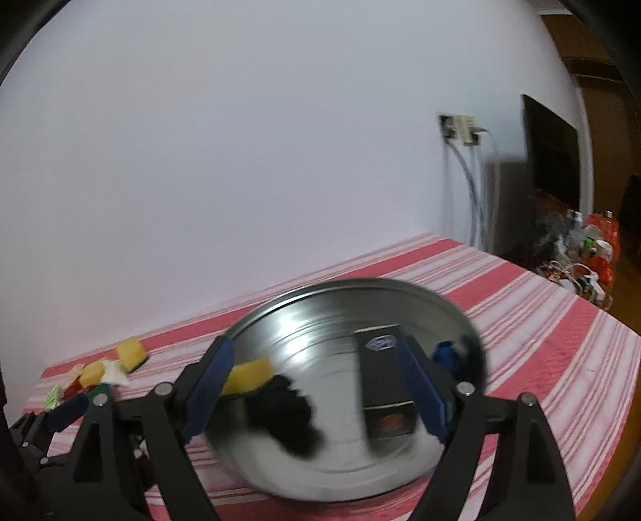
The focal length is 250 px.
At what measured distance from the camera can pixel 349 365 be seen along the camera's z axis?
26.4cm

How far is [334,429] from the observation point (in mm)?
193

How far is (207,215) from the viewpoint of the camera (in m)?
0.403

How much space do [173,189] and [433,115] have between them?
23.85 inches

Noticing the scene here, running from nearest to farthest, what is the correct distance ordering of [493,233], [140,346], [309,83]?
[140,346]
[309,83]
[493,233]

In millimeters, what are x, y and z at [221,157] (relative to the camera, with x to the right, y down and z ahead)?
(-159, -203, 375)

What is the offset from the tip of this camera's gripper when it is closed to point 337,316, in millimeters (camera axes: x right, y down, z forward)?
(30, 19, 189)

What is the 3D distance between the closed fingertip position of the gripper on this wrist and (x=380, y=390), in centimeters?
7.5

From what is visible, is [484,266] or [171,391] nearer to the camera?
[171,391]

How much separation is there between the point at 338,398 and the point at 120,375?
1.123ft

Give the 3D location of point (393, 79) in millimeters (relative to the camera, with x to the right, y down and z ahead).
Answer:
(182, -439, 406)

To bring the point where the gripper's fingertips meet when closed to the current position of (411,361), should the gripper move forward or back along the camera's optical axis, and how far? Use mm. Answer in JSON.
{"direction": "back", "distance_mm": 35}

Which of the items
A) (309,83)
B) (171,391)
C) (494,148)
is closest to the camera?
(171,391)

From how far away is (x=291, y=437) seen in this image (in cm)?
19.2

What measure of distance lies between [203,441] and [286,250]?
0.363 metres

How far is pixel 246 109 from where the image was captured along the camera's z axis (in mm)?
354

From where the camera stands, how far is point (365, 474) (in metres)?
0.143

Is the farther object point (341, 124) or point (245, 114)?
point (341, 124)

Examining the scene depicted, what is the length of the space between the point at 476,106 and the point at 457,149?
0.207 meters

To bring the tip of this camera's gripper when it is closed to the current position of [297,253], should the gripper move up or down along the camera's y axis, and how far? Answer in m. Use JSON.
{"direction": "up", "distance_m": 0.077}

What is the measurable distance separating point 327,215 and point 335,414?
0.366 meters

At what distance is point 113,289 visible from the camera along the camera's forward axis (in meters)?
0.381

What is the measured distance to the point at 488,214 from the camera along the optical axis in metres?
0.635

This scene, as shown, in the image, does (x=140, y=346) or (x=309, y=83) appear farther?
(x=309, y=83)

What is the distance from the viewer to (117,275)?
1.237ft

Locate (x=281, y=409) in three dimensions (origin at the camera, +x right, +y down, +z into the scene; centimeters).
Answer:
(-2.6, 11.2, 18.1)

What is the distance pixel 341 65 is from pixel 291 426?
0.584 meters
